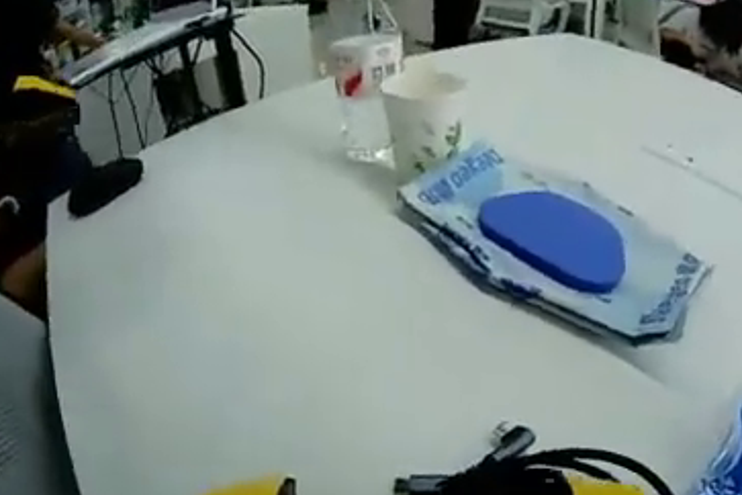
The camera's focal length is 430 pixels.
Need depth of the paper cup at (422, 99) from the camera. Use cm.
29.6
Width of the paper cup at (422, 99) please. Use cm.
5.7
Depth estimate for the blue tissue pack at (534, 234), please. Use cm.
28.1
Calculate the distance from the paper cup at (422, 99) to the blue tissue pack at (534, 234). Use cm.
12.9
